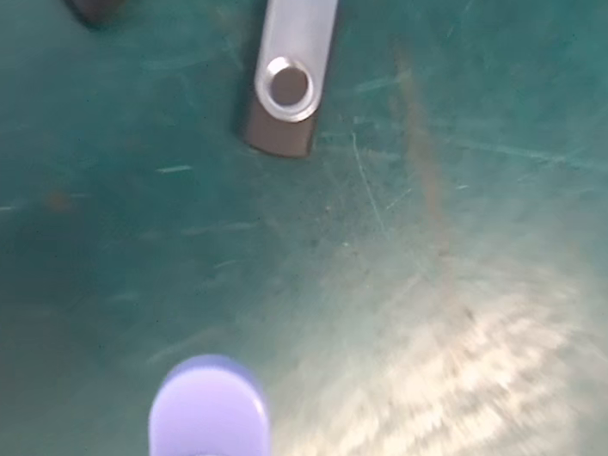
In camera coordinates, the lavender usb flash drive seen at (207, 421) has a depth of 8.2 centimetres.
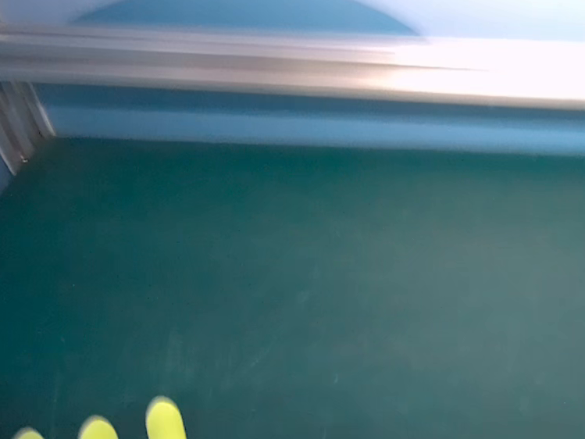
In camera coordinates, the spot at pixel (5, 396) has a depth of 30.8 centimetres.
